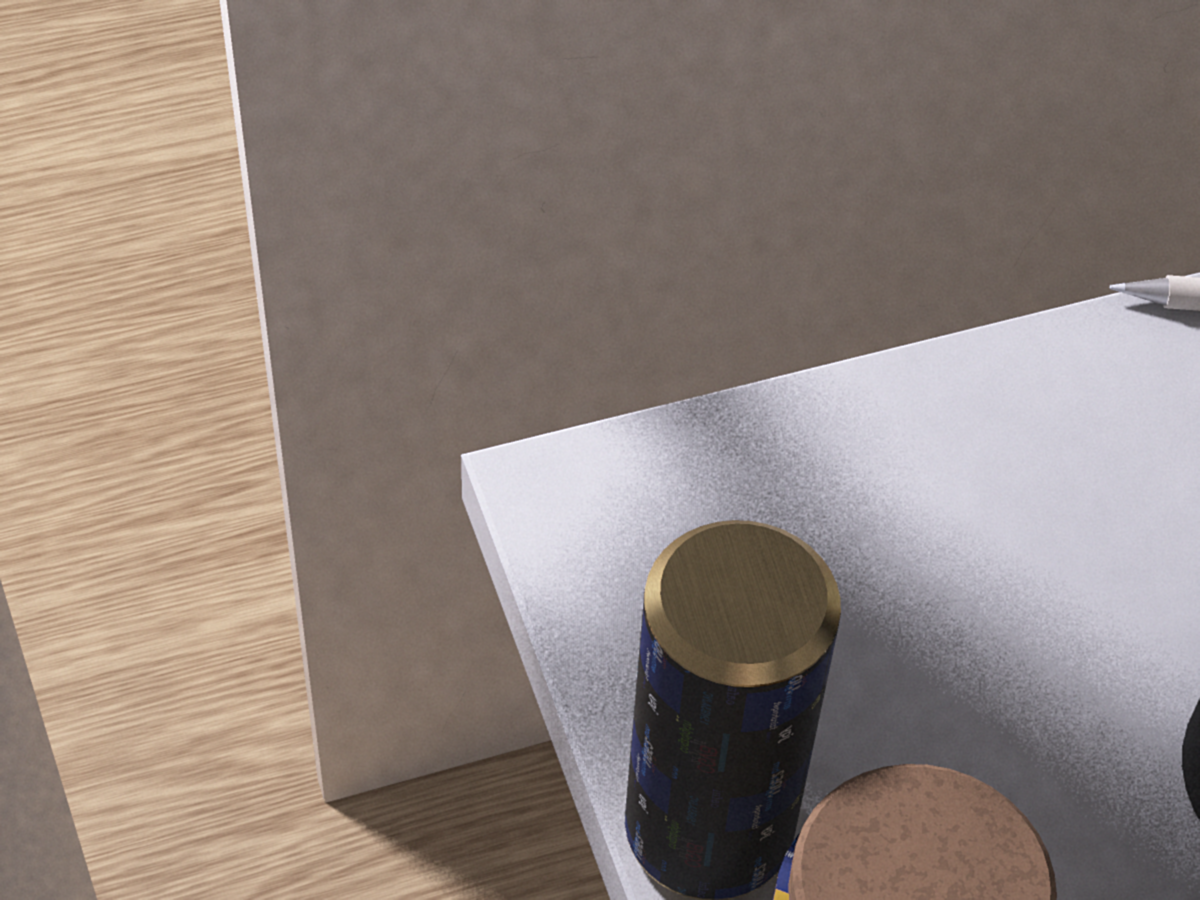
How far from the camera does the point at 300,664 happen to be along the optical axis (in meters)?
1.78

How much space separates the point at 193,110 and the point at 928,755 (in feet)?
4.91

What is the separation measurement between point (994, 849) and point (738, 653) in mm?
83

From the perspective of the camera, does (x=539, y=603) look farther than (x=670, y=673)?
Yes

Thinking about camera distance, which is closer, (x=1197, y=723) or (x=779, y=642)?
(x=779, y=642)

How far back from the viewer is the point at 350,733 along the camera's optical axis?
5.407 ft

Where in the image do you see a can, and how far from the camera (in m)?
(727, 705), 0.632 m

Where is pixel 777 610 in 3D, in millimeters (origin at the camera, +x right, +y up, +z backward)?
(47, -43, -633)

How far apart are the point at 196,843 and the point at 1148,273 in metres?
0.77

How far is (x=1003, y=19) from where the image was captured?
50.62 inches

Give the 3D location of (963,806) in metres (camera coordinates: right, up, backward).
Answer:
(0.095, -0.093, -0.622)

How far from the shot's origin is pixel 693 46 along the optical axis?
1.22 metres

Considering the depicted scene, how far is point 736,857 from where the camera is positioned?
0.70 meters

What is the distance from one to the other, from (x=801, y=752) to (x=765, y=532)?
68mm

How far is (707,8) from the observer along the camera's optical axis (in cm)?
120.5

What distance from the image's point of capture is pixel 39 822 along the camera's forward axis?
65.2 centimetres

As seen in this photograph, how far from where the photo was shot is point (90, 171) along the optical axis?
6.809 ft

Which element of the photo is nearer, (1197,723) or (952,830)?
(952,830)
